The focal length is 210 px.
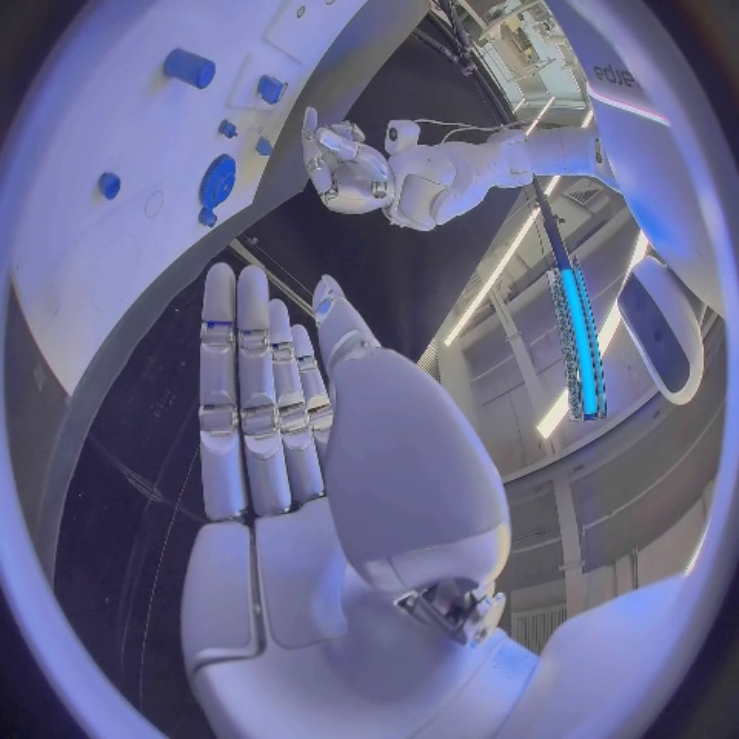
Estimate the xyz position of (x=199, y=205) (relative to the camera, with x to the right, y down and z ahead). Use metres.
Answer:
(-0.209, -0.168, 0.184)

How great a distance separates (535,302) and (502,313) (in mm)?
709

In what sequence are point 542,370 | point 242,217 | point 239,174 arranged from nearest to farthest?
point 239,174
point 242,217
point 542,370

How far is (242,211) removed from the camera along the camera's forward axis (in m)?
0.329

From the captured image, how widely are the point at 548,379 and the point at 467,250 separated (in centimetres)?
203.7

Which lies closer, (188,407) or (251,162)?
(251,162)

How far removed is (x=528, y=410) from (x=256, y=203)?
2979mm

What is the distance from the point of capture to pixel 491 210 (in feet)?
3.564

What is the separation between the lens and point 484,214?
3.578ft

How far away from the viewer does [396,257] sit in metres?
1.086

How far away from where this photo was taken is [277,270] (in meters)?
0.862

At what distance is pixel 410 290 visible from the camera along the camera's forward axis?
121.0 cm

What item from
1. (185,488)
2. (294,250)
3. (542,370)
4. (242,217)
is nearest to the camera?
(242,217)

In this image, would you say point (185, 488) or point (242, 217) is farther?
point (185, 488)

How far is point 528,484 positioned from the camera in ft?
3.999

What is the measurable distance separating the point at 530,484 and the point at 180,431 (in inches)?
84.31

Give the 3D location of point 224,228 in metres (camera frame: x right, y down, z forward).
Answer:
(-0.252, -0.205, 0.294)

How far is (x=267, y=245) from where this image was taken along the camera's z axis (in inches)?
32.64

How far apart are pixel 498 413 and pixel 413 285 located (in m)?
2.029

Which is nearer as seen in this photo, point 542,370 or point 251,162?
point 251,162

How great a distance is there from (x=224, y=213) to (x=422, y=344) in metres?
1.360

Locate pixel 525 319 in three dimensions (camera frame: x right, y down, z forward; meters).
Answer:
(2.237, -0.550, 2.301)

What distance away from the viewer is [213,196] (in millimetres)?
184
